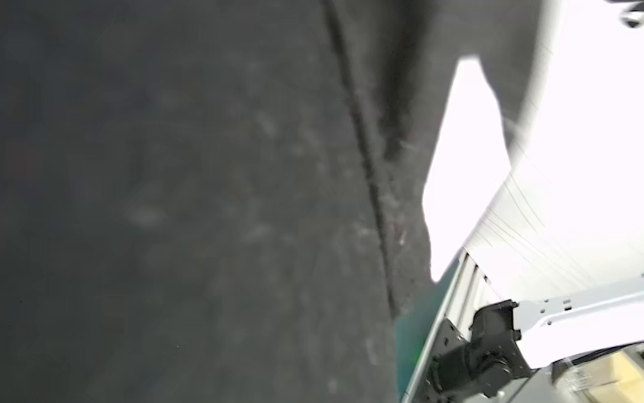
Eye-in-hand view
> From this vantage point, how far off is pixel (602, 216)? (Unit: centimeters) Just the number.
64.2
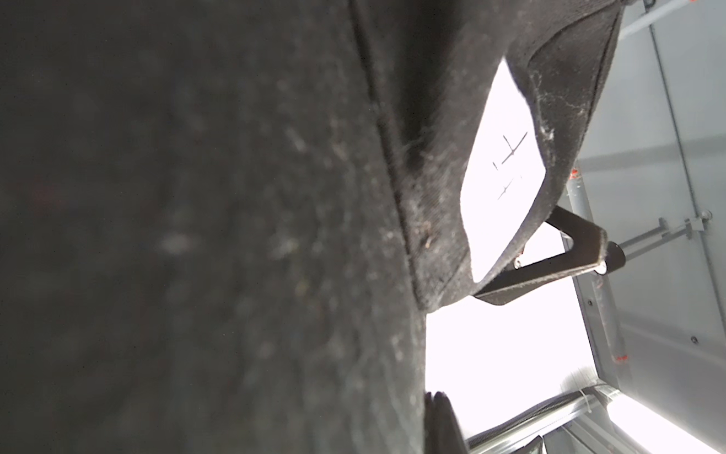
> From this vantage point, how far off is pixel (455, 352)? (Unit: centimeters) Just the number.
77.6
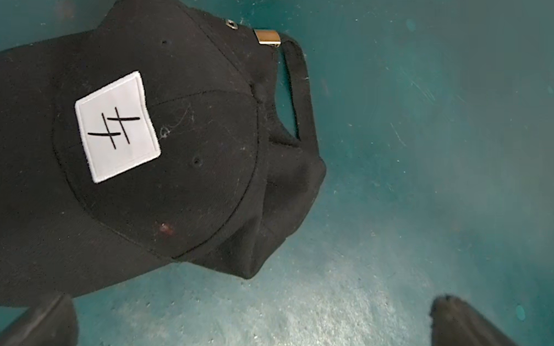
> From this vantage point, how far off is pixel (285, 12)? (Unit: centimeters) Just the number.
33.1
